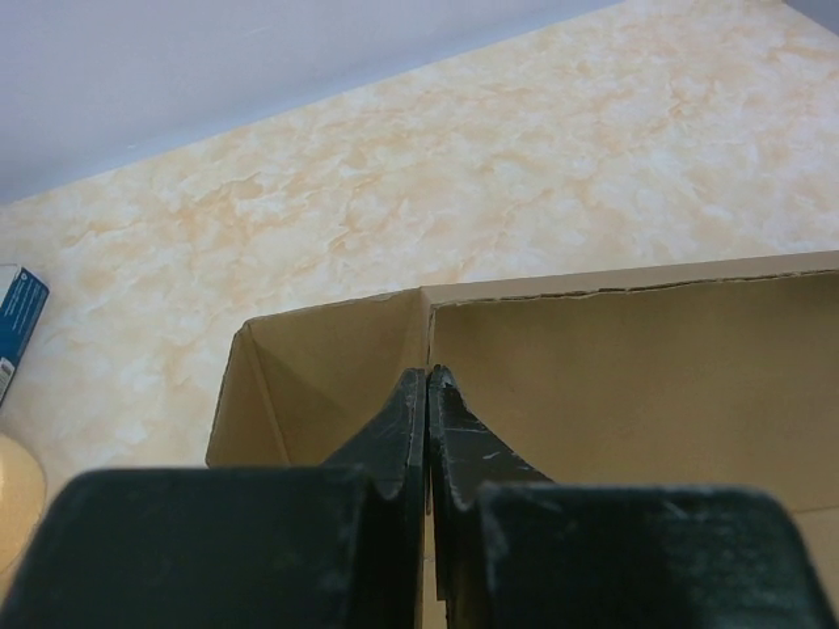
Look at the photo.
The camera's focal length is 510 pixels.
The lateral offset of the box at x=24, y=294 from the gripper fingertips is 0.290 m to the left.
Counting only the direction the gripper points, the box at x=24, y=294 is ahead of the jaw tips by 0.160 m.
